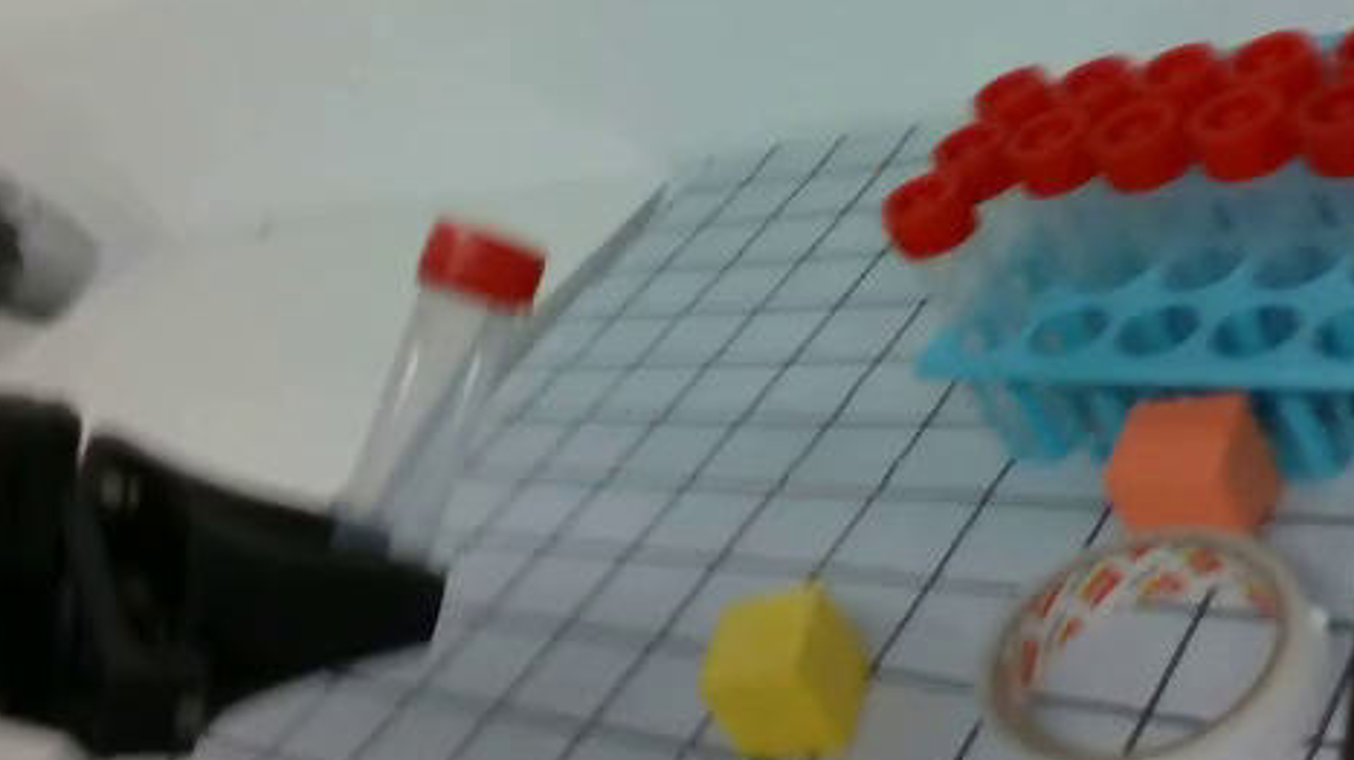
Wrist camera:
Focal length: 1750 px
Query: Width across the test tube at pixel column 1242, row 134, please.
Result: Width-wise, the test tube at pixel column 1242, row 134 comes in at 2.2 cm.
Query: Say the depth of the orange cube at pixel column 1190, row 465.
Result: The estimated depth of the orange cube at pixel column 1190, row 465 from the camera is 44.4 cm.
Query: At what distance from the camera does the test tube at pixel column 1242, row 134 appear?
Result: Seen from the camera, the test tube at pixel column 1242, row 134 lies at a depth of 44.6 cm.
Query: Give the true size of the test tube at pixel column 1242, row 134 along its longest axis.
Result: Measured end to end, the test tube at pixel column 1242, row 134 is approximately 4.2 cm.
Query: How wide does the orange cube at pixel column 1190, row 465 measure?
Result: The orange cube at pixel column 1190, row 465 is roughly 4.3 cm across.
Query: Length of the straight line joining the test tube at pixel column 1242, row 134 and the orange cube at pixel column 1190, row 465?
Result: The distance separating the test tube at pixel column 1242, row 134 and the orange cube at pixel column 1190, row 465 is roughly 8.5 cm.
